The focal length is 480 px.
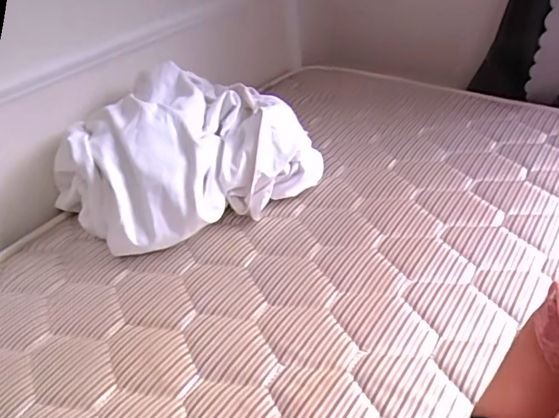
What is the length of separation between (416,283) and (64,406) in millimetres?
514

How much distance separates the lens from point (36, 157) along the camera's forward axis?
87.1 cm

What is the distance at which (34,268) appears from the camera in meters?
0.811

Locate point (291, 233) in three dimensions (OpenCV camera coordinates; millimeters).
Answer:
(21, 43, 846)

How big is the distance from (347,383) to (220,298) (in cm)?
23.4

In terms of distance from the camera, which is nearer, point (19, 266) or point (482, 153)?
point (19, 266)

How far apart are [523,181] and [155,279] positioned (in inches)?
26.83

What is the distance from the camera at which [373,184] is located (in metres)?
0.935

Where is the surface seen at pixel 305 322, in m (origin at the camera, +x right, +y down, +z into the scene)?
(0.037, 0.163, 0.684)

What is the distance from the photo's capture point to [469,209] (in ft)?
2.755

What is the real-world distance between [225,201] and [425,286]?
35.6 cm

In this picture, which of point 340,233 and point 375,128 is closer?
point 340,233

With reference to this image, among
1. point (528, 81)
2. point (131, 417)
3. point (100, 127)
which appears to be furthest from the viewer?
point (528, 81)

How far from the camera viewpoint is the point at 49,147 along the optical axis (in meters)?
0.866

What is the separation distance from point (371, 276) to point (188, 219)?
0.306 metres

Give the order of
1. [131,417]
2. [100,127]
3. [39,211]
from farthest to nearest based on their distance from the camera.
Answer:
[39,211]
[100,127]
[131,417]

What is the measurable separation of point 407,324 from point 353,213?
0.263m

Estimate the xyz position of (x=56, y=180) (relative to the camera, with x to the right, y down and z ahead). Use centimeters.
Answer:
(-41.3, -5.3, 88.3)

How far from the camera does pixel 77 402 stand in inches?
24.07

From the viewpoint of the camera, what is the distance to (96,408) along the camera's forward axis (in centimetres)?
60.2

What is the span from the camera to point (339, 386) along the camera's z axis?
0.601 m

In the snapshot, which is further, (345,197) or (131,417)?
(345,197)

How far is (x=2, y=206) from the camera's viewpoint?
0.883m
